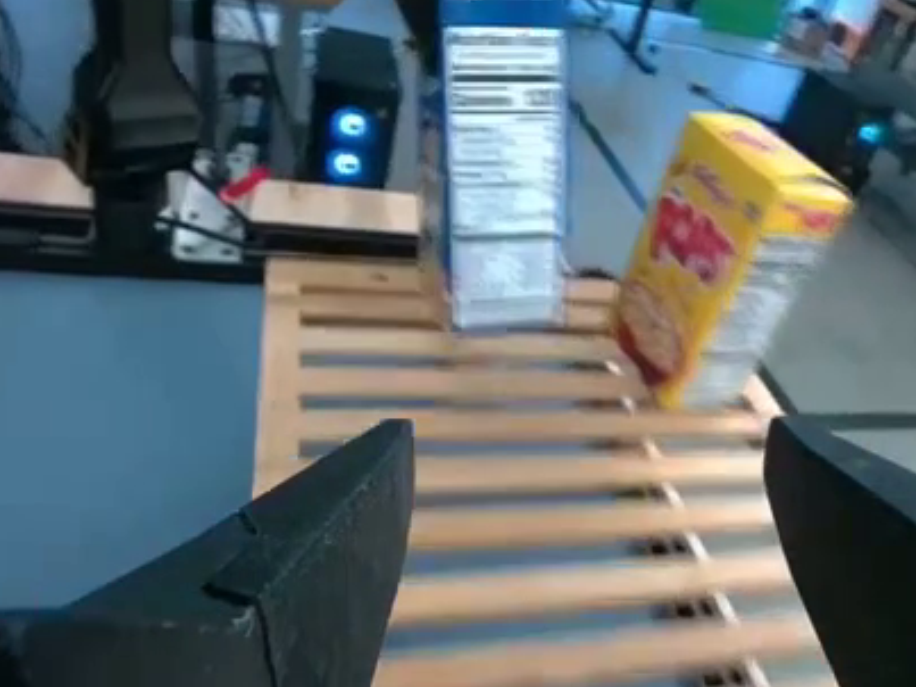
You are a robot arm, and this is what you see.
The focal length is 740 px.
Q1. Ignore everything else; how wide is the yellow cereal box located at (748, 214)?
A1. Around 8.0 cm, I'd say.

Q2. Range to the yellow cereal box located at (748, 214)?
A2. Estimated at 30.3 cm.

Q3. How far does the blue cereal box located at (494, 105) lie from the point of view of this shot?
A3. Roughly 25.9 cm.

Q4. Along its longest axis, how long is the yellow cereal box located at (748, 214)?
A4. It's 12.5 cm long.

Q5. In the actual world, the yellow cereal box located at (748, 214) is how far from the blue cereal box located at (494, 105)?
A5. Roughly 11.5 cm.

